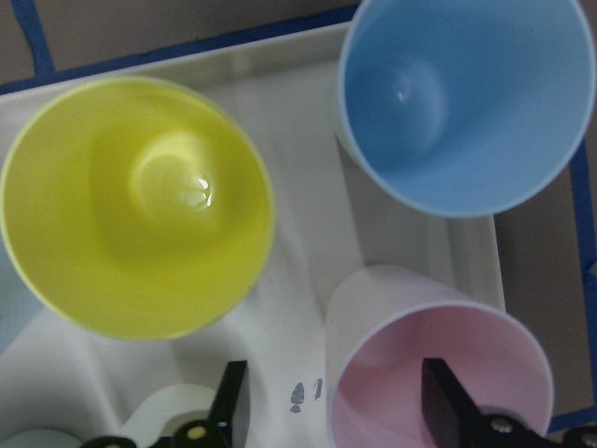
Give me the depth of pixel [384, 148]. 7.9 inches
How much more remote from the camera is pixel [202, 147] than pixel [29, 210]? 2.5 inches
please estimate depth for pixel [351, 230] 8.3 inches
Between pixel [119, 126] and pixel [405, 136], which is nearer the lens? Pixel [119, 126]
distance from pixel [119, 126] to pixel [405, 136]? 4.8 inches
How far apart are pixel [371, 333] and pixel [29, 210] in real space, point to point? 4.3 inches
